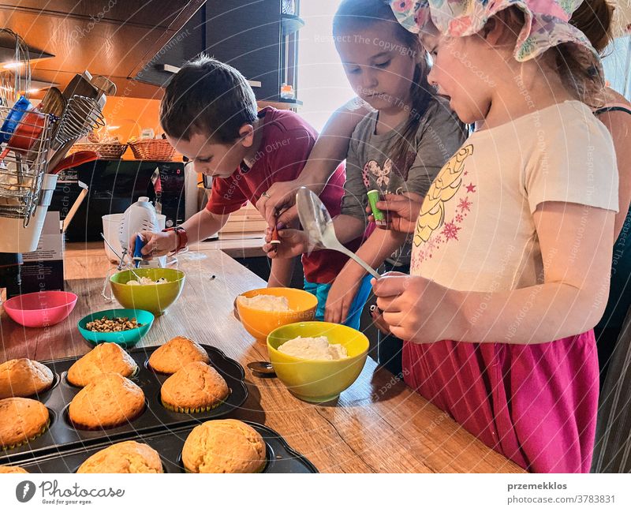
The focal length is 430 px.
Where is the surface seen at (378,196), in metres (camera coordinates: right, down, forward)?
(0.07, -0.07, 0.50)

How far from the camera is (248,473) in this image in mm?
267

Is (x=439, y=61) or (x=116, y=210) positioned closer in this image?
(x=439, y=61)

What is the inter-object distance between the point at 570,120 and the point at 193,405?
0.34 metres

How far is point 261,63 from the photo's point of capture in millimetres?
589

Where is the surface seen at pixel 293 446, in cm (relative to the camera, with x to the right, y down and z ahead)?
(-2, 13, 30)

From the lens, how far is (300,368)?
33cm

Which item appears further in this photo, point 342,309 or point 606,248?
point 342,309

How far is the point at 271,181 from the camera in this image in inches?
25.4

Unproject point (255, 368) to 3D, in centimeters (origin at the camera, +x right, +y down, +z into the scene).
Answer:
(-6, 11, 40)

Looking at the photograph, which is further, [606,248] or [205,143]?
[205,143]

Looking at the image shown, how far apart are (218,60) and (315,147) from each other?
0.17 m

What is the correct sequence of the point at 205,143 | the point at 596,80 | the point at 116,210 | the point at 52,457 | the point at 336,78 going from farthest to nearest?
the point at 116,210 → the point at 205,143 → the point at 336,78 → the point at 596,80 → the point at 52,457

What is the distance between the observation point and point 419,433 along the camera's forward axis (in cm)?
31

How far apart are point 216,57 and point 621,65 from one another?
0.44 m

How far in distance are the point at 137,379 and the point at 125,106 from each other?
1.14 meters

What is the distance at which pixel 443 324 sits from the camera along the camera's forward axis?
31 cm

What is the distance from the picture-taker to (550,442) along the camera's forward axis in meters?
0.35

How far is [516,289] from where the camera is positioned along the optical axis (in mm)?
325

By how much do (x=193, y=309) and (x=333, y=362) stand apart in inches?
12.8

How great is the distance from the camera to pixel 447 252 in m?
0.38

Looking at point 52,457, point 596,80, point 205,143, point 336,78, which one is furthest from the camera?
point 205,143

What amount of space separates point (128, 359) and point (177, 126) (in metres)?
0.29
